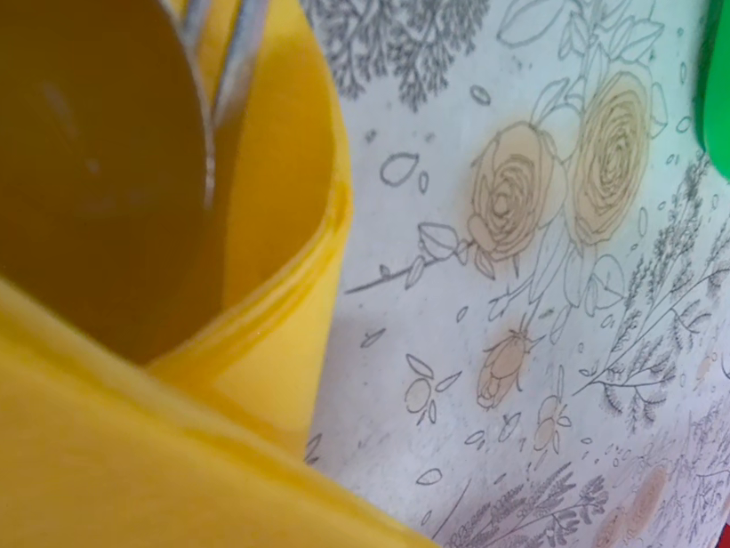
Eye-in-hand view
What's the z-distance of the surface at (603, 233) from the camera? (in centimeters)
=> around 16.1 cm
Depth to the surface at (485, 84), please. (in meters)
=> around 0.116 m
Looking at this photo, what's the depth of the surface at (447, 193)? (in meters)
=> around 0.116 m
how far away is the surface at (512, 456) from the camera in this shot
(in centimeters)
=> around 16.1 cm
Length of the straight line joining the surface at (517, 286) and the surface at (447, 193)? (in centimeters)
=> around 3.5 cm
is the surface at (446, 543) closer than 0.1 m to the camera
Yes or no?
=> no
